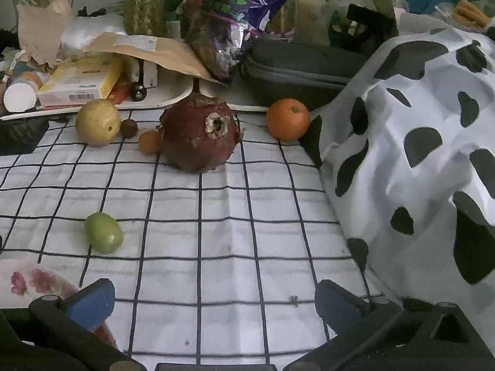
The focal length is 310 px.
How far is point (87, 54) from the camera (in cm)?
41.6
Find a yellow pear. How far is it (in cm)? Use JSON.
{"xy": [97, 122], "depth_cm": 29.9}
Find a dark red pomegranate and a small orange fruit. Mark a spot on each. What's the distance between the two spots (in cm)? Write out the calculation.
Dark red pomegranate: pixel (201, 136), depth ≈ 26.4 cm
Small orange fruit: pixel (150, 142), depth ≈ 31.4 cm
Offset across the image ≈ 5.7 cm
Depth offset = 31.4 - 26.4 = 5.0 cm
Distance = √(offset across the image² + depth offset²) = √(5.7² + 5.0²) = 7.6 cm
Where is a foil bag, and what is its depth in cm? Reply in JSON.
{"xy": [244, 5], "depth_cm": 34.8}
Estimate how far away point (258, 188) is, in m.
0.29
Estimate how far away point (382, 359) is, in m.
0.06
